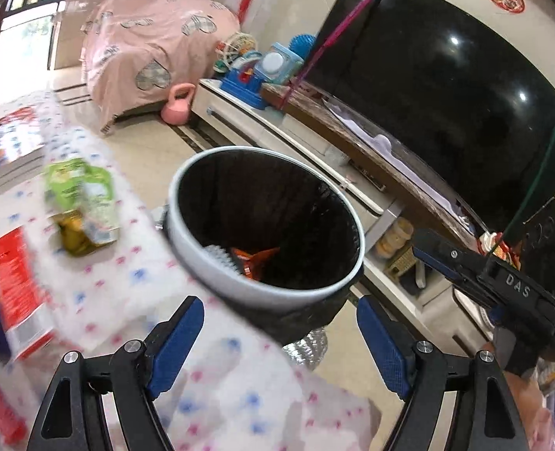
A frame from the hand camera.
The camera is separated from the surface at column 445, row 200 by 733 mm.
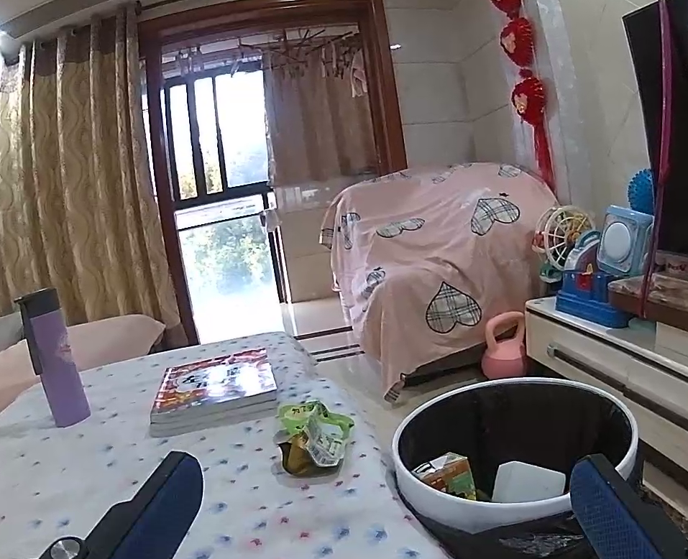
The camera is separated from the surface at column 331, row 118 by 3659 mm.
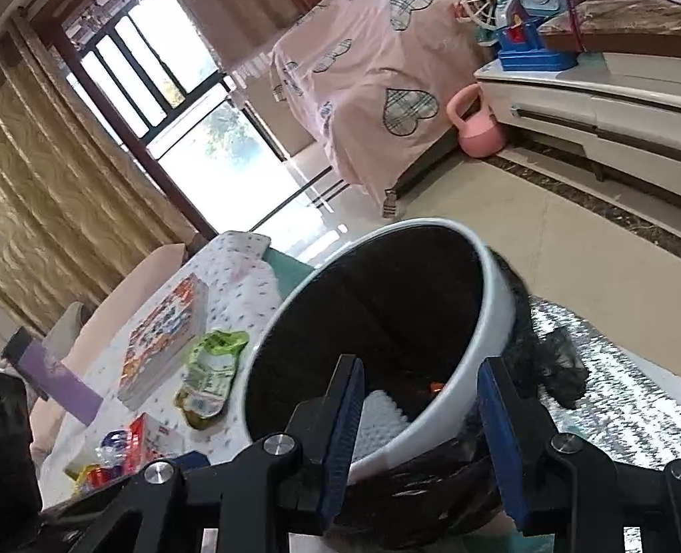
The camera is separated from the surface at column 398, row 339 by 367 mm.
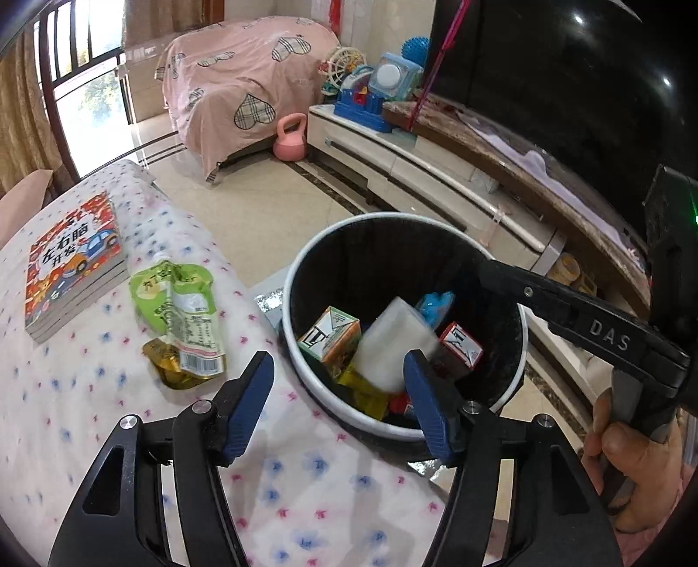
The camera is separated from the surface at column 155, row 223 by 263 mm.
